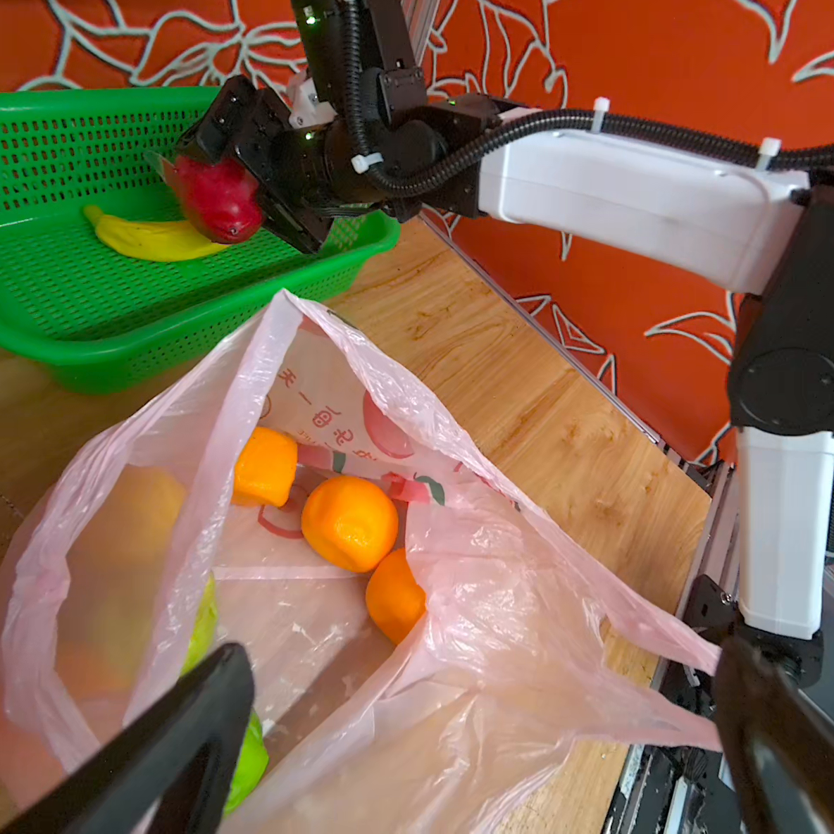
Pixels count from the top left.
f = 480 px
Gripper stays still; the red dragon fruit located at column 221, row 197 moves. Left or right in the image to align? right
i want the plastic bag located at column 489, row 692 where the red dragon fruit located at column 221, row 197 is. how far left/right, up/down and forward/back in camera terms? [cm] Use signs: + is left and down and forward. 22.6, -34.4, 8.2
